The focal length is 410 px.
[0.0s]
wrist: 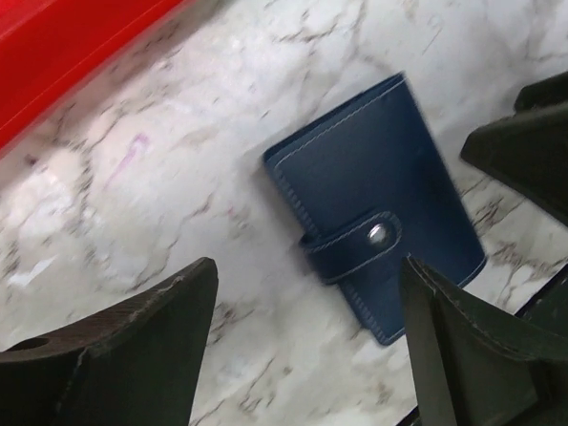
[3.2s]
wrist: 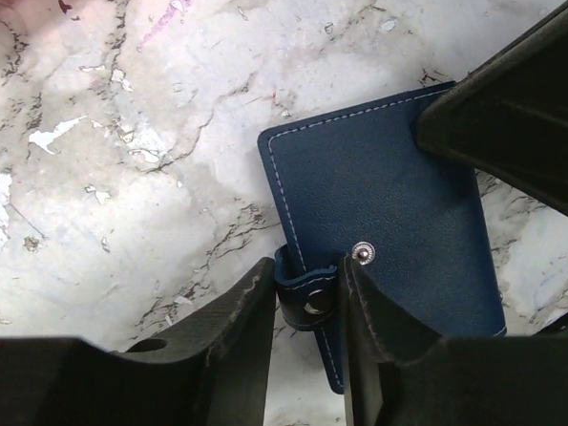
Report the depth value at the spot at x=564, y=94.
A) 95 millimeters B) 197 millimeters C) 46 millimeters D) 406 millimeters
A

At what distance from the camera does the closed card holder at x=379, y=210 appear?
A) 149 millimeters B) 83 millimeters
A

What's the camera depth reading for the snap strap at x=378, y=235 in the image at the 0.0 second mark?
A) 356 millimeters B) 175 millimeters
B

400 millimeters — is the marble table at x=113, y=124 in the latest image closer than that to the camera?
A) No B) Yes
B

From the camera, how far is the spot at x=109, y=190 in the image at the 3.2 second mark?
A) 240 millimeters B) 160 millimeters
B

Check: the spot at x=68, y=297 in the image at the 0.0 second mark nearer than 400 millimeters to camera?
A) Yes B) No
A

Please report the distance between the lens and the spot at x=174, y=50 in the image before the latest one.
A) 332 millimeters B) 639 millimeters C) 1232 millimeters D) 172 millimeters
D

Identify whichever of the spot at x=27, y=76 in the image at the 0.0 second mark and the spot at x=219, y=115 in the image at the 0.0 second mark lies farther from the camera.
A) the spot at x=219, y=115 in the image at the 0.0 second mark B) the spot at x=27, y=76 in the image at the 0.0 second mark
A

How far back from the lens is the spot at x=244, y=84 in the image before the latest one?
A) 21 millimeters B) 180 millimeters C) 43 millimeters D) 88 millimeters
B

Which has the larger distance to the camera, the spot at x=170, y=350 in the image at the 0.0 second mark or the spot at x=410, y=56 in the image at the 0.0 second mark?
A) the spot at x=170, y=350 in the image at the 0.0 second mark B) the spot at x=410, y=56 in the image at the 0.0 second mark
B

